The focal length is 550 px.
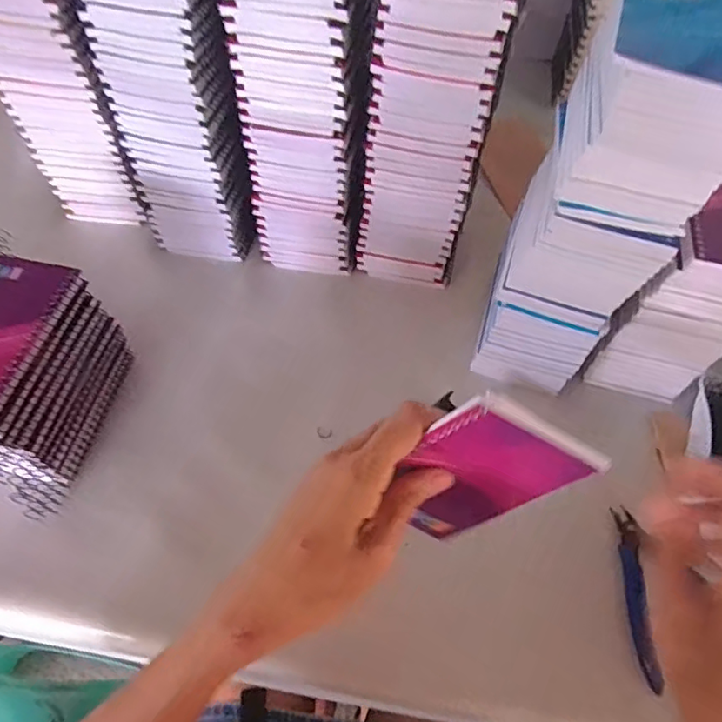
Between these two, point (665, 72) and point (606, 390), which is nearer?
point (665, 72)

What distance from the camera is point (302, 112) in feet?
1.42

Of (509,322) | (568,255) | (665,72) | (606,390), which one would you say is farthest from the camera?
(606,390)

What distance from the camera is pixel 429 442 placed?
276 millimetres

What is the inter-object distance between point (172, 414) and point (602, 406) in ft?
1.24

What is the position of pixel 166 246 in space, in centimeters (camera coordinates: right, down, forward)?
(-20.0, -11.8, 56.2)

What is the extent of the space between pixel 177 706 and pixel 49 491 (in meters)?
0.21

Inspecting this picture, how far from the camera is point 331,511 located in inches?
10.44

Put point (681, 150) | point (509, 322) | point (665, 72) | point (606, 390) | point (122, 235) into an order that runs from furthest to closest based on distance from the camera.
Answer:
1. point (122, 235)
2. point (606, 390)
3. point (509, 322)
4. point (681, 150)
5. point (665, 72)

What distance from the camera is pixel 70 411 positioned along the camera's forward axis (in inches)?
16.37

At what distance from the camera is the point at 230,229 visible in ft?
1.73

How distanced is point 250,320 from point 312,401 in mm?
104

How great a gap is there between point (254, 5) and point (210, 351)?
0.909 ft

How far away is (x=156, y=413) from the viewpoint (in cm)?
45.7

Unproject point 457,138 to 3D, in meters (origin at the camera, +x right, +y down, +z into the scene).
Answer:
(0.074, -0.172, 0.423)

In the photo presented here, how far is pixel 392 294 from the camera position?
562 millimetres

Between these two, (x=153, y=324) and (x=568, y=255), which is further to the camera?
(x=153, y=324)

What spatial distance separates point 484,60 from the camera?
37.3 centimetres

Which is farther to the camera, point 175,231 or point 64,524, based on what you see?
point 175,231

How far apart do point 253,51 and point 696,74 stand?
0.29 m

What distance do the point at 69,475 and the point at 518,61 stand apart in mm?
767

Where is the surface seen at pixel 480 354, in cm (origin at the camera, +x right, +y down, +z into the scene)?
(10.5, -0.6, 48.0)

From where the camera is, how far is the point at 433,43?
37.3 cm
